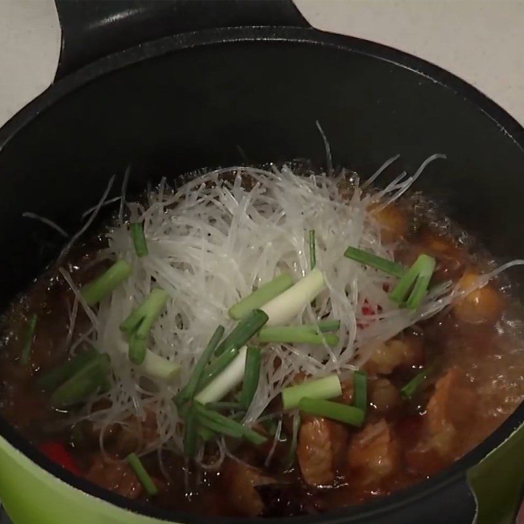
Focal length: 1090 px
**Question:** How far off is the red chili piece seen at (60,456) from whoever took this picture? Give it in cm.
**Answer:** Approximately 48.7 cm.

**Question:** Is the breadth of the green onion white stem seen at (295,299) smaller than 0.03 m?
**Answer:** yes

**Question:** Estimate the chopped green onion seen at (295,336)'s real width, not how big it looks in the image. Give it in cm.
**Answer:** roughly 0.8 cm

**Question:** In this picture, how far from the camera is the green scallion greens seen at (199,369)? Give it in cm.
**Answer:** About 49.6 cm.

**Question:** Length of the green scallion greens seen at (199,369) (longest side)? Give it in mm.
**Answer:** It's about 41 mm long.

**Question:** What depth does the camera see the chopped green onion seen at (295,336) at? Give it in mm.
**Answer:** 505 mm, roughly.

